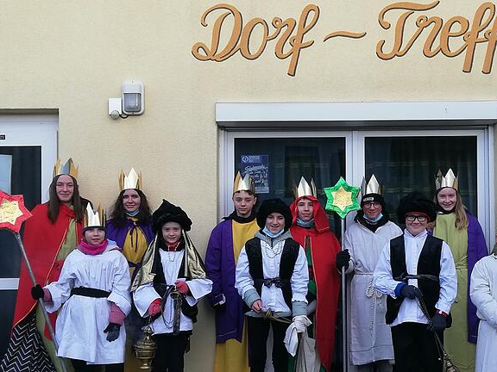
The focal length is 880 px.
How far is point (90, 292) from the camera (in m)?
6.160
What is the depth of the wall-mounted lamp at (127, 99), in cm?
702.3
